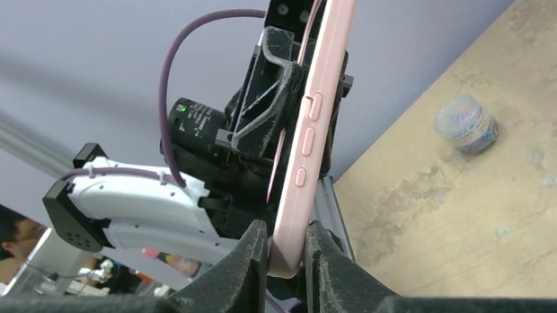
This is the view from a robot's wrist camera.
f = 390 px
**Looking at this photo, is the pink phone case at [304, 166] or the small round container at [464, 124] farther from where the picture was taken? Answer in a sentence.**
Measured from the camera, the farther of the pink phone case at [304, 166] and the small round container at [464, 124] is the small round container.

